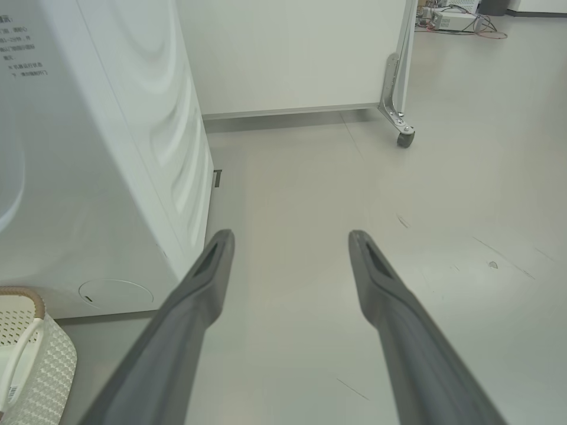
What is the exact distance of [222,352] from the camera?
484mm

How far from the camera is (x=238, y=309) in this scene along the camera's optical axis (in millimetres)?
547

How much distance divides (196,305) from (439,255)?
2.186 feet

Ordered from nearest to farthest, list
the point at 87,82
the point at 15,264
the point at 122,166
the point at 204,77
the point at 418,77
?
the point at 87,82
the point at 122,166
the point at 15,264
the point at 204,77
the point at 418,77

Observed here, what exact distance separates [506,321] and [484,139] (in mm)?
732

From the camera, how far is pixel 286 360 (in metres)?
0.47

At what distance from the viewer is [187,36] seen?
33.32 inches

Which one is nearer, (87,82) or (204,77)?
(87,82)

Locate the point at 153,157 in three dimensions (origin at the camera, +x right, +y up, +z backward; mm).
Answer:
(-183, 77, -405)

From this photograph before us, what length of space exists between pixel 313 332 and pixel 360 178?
1.648ft

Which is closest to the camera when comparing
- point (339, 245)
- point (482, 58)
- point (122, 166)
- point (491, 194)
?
point (122, 166)

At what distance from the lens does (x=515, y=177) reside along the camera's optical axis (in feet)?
2.72

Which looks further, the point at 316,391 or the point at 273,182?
the point at 273,182

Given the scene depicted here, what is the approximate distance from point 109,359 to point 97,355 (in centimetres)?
2.7

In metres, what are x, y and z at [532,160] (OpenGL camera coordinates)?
(0.771, 0.163, -0.900)

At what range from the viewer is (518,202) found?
0.75 metres

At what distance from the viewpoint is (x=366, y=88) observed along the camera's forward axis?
100.9 cm

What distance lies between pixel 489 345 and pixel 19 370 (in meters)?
0.78

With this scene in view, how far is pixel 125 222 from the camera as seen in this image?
14.13 inches

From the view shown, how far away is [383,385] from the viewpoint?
43.6 cm

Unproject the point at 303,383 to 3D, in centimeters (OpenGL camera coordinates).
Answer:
(3.1, -27.4, -44.1)

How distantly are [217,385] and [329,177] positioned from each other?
623mm
